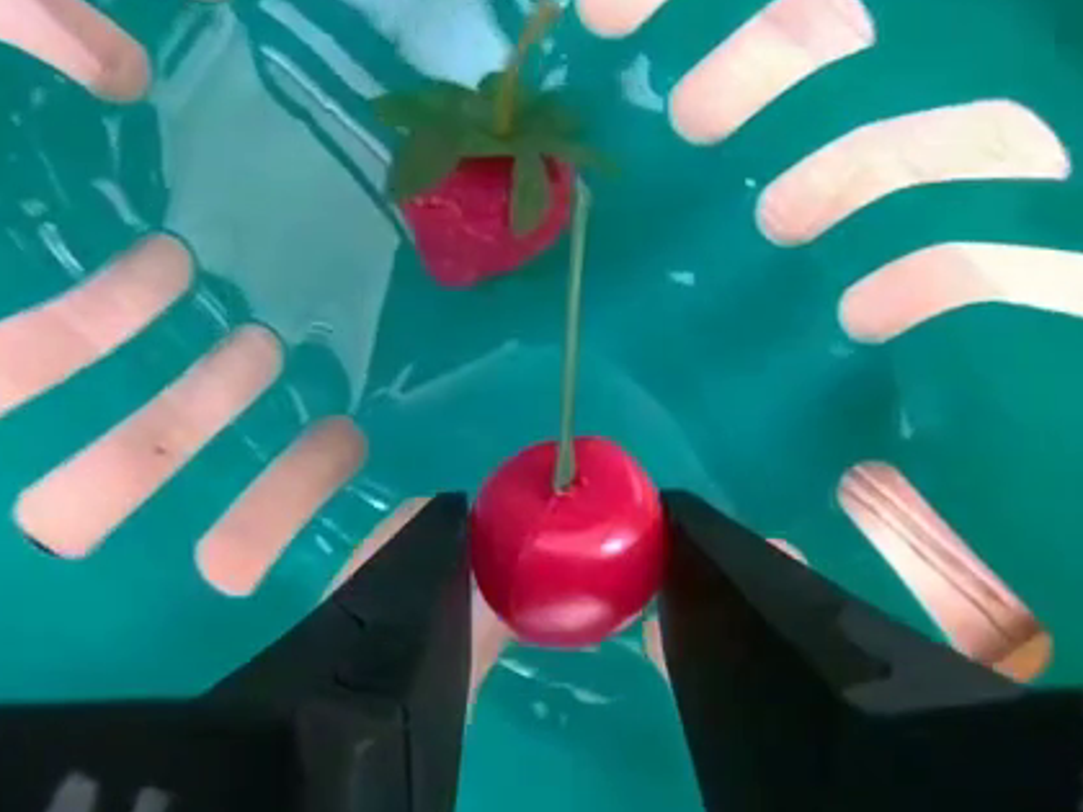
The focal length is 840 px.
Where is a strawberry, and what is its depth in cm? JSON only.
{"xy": [483, 204], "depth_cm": 14.1}
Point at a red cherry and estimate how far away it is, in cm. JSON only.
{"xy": [565, 537], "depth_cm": 9.2}
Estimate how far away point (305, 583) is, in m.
0.17
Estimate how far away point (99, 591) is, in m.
0.14
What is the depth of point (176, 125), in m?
0.17
